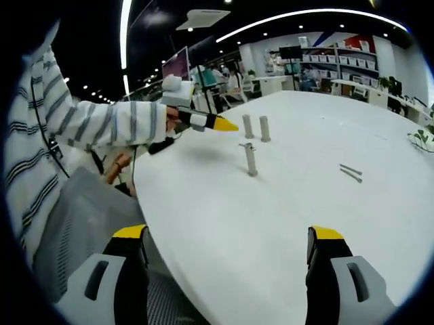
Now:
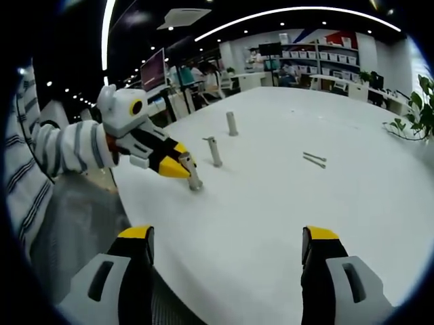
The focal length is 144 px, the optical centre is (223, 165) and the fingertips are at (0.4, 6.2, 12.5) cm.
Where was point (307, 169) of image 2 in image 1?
[345, 183]
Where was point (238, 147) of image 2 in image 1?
[271, 154]
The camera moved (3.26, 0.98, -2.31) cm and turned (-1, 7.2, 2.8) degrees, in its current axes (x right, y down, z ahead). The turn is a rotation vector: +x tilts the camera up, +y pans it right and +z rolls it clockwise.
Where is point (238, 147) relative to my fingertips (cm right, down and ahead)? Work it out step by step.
Match in image 1: (271, 154)
Lens distortion: too large to triangulate
Depth by eye: about 33.8 cm
Right of the camera = (x - centre x) * depth / focal length = (238 - 223) * 33.8 / 144 = 3.5 cm
Down from the camera = (y - centre y) * depth / focal length = (147 - 165) * 33.8 / 144 = -4.2 cm
Offset = (right, down, depth) - fingertips = (3.5, -4.2, 33.8) - (0.4, 6.2, 12.5) = (3.1, -10.4, 21.3) cm
Would the fingertips close on that exact spot? no
